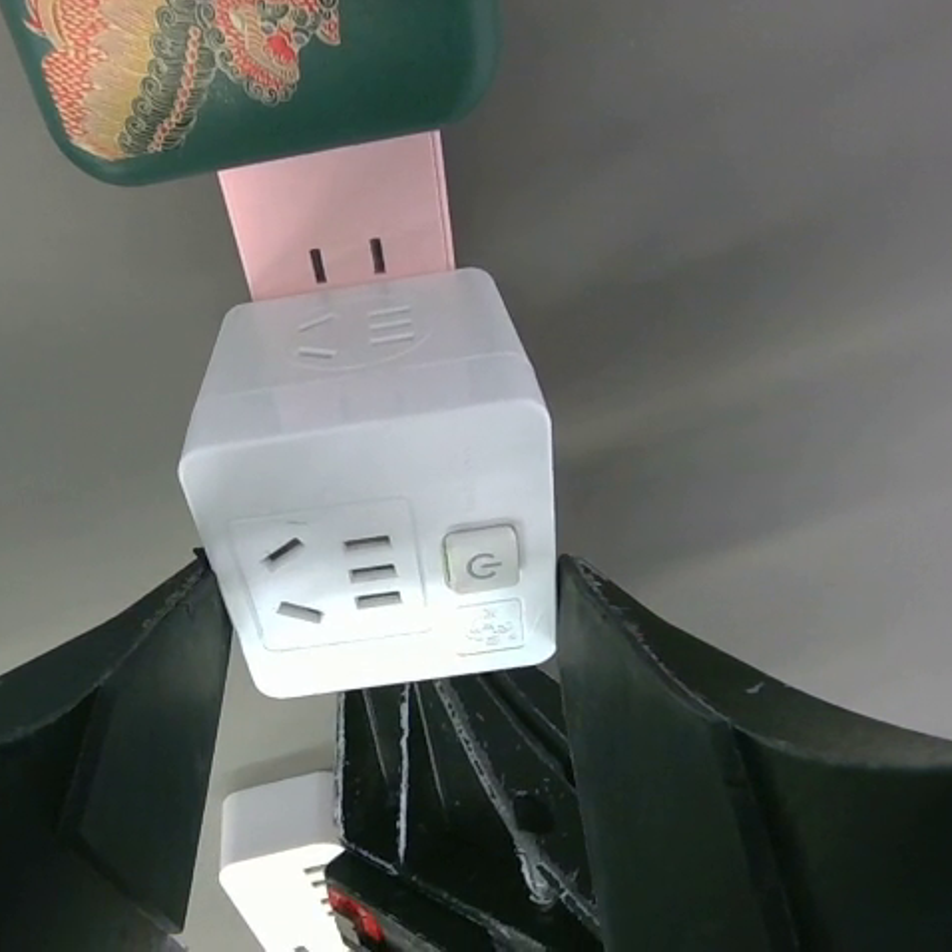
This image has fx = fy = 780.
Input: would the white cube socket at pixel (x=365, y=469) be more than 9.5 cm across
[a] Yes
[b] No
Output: b
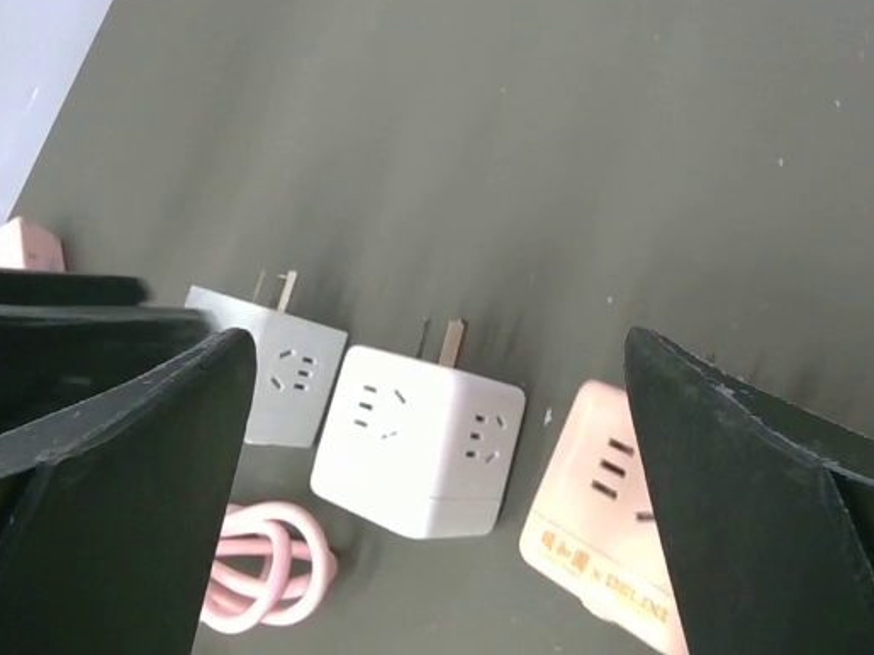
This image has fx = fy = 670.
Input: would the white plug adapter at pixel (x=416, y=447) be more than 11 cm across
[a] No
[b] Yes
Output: a
